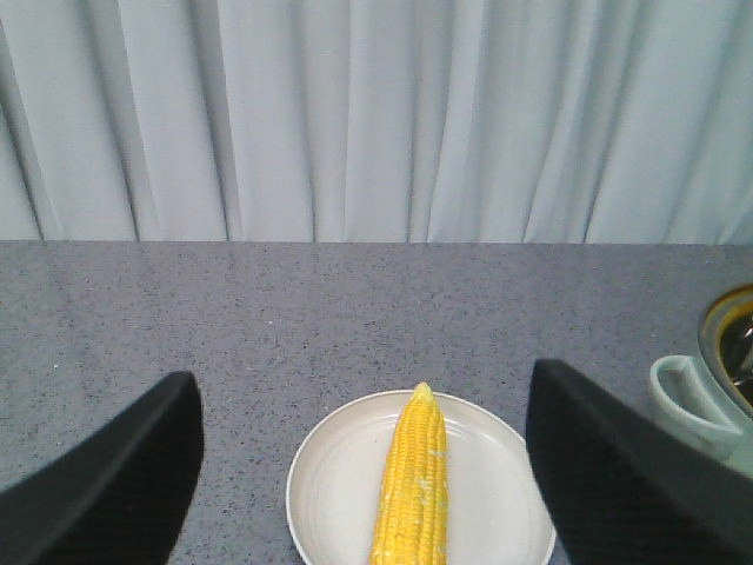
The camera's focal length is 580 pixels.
[request] The white plate at (x=500, y=524) is the target. How far do I shift sideways and vertically to align, in centimeters? A rough figure will do. Leave out the unit. Positive means right and up.
[reply] +10, -26
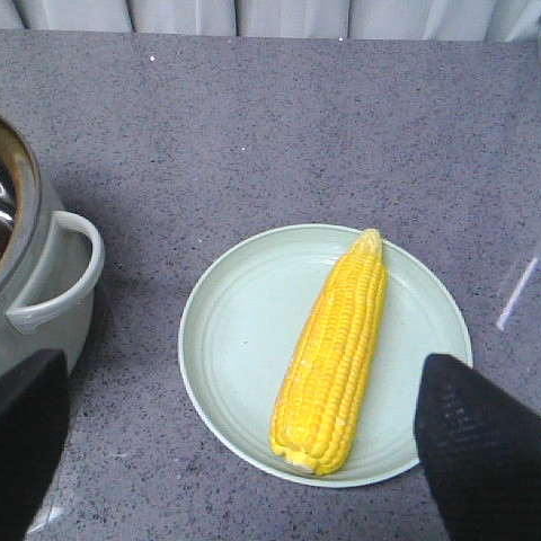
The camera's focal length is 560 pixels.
[request] The corn at (x=313, y=422) is the target. How far do I shift sideways and vertically to align, in centimeters? A rough figure will do. Leave out the unit. Count right and up as positive.
[reply] +4, -14
